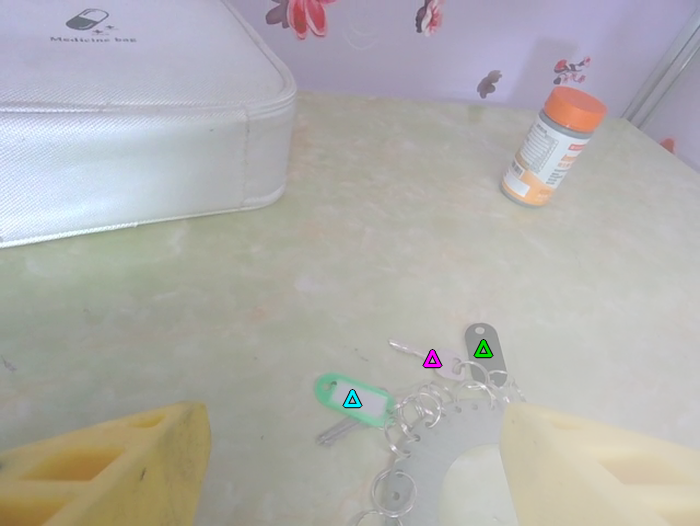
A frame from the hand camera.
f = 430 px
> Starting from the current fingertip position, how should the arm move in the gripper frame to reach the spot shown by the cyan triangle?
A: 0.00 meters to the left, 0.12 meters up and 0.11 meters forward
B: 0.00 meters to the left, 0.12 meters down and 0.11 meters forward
B
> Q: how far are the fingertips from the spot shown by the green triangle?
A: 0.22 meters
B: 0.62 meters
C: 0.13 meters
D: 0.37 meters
A
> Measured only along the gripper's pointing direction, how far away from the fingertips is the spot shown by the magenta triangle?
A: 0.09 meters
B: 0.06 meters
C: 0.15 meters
C
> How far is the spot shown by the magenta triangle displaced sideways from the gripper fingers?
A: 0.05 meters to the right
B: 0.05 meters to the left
A
